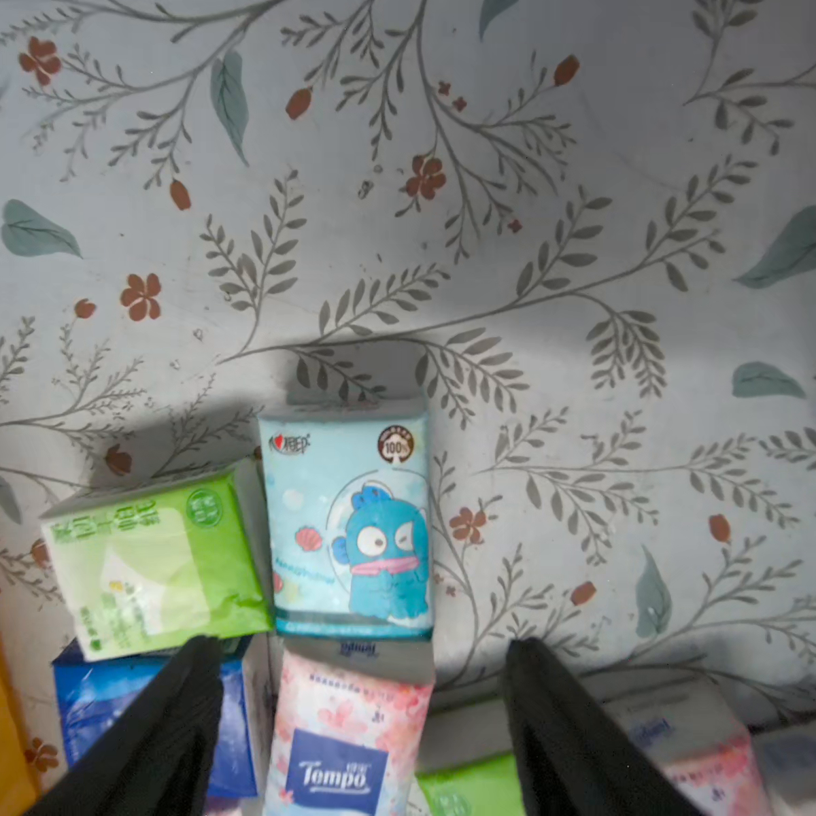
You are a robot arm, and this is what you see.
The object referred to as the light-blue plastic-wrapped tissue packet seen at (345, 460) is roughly 7 centimetres long.
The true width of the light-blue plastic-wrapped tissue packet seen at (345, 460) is 5 centimetres.
